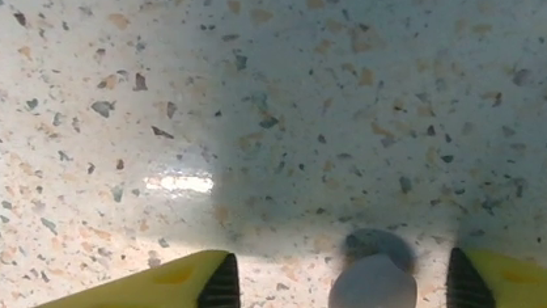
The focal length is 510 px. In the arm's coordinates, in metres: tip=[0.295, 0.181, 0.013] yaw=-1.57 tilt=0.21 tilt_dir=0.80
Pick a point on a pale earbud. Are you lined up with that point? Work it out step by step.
Pale earbud: pixel (373, 299)
Going straight down, the gripper lands at: (343, 275)
Error right in the picture ≈ 0.006 m
Error up in the picture ≈ -0.002 m
Picture right, in the arm's axes = (cos(yaw), sin(yaw)) = (cos(-1.57), sin(-1.57)) = (0.001, -1.000)
Picture up, in the arm's axes = (-sin(yaw), cos(yaw)) = (1.000, 0.001)
Move = error right × picture right + error up × picture up = 0.006 × (0.001, -1.000) + (-0.002) × (1.000, 0.001) = (-0.002, -0.006) m
Goal = tip + move = (0.295, 0.181) + (-0.002, -0.006) = (0.293, 0.175) m
Distance to move = √((-0.002)² + (-0.006)²) = 0.006 m
Lined up (within 0.02 m)? 0.006 < 0.02, so yes
